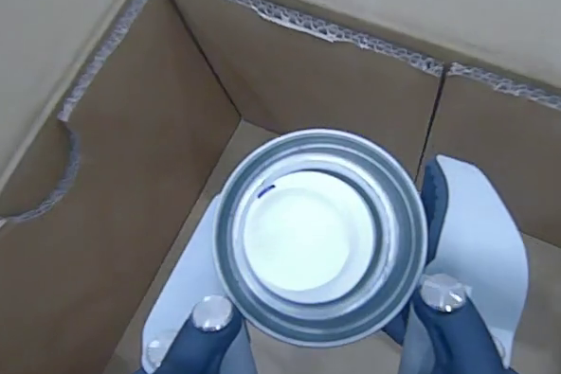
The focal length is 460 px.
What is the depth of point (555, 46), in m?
0.170
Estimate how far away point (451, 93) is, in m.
0.207
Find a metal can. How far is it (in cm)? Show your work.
Pixel: (320, 236)
Edges: (306, 344), (335, 130)
Apparent size = √((335 − 306)² + (344 − 130)²) = 216 px
Physical size ≈ 4.3 cm
Distance = focal length × physical size / apparent size = 460 × 4.3 / 216 = 9.2 cm
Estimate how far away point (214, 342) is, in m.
0.085
